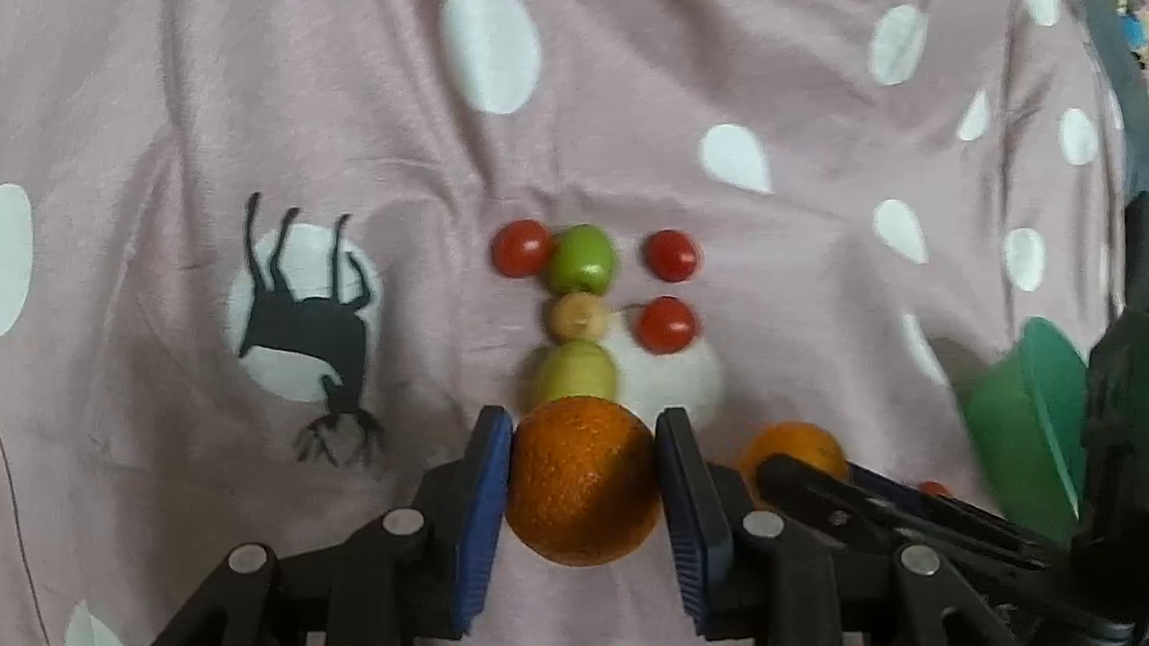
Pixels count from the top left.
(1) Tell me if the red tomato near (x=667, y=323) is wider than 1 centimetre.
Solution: Yes
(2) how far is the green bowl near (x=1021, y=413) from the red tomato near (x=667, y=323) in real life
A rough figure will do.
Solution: Best guess: 22 centimetres.
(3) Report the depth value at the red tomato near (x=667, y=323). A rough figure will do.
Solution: Depth: 25 centimetres.
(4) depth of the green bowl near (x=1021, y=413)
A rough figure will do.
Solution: 22 centimetres or so.
